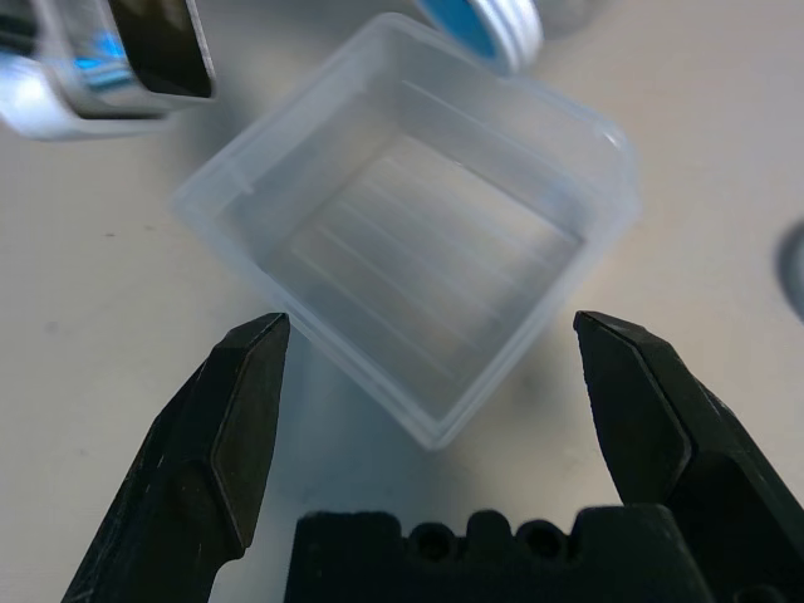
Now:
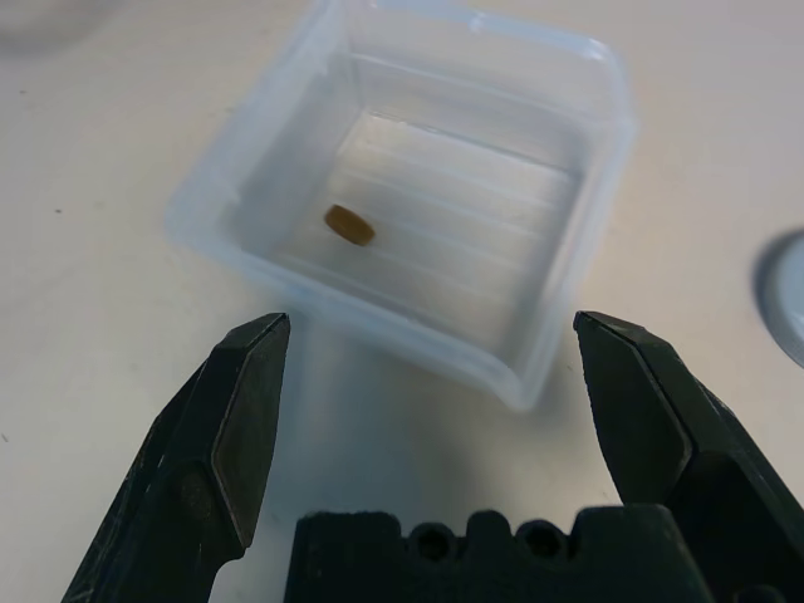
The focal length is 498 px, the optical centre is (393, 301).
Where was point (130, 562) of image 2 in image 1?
on the gripper
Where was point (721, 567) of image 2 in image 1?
on the gripper
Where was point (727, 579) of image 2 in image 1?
on the gripper
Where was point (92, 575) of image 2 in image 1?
on the gripper
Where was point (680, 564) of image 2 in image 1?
on the gripper
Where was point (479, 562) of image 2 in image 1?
on the gripper
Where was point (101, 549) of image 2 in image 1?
on the gripper
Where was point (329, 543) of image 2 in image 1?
on the gripper
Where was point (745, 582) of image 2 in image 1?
on the gripper
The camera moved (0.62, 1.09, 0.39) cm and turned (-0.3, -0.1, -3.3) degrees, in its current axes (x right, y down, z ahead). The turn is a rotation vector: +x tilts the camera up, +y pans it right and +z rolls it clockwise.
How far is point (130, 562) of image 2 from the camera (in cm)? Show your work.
Match in image 1: it moves with the camera, so can't triangulate
Estimated depth ≈ 5.9 cm
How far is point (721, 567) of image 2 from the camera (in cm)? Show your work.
Match in image 1: it moves with the camera, so can't triangulate
Estimated depth ≈ 7.4 cm
